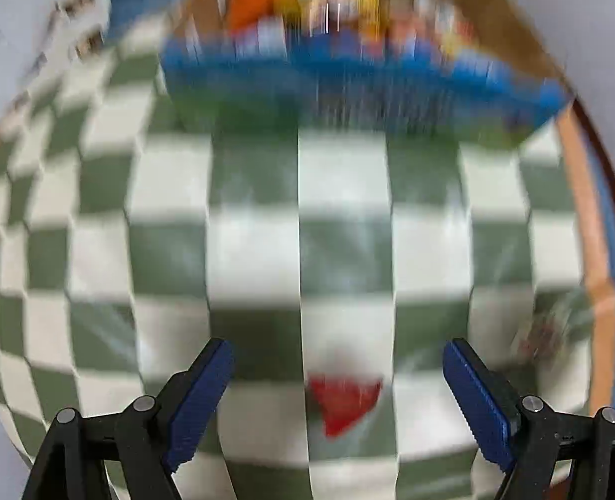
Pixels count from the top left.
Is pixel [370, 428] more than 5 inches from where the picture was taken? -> Yep
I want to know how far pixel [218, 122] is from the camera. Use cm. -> 22.2 centimeters
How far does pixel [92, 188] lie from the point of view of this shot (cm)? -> 24.0 centimeters
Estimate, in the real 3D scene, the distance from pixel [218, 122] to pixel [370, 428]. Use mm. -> 282 millimeters
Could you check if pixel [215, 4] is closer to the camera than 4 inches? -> Nope
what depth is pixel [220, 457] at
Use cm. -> 22.3 centimeters
